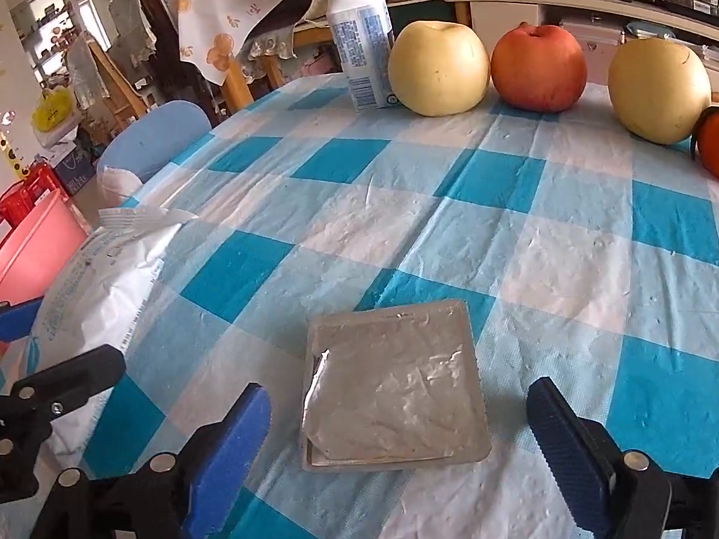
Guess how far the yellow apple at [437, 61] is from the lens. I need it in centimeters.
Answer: 22.3 centimeters, roughly.
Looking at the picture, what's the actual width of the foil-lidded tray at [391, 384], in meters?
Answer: Probably around 0.061 meters.
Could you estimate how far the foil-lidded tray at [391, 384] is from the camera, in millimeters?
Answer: Roughly 122 millimeters.
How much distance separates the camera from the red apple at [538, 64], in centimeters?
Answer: 21.3 centimeters, roughly.
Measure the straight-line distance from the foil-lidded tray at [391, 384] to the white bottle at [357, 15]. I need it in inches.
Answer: About 10.7 inches.
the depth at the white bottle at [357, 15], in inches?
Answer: Roughly 9.1 inches from the viewpoint.
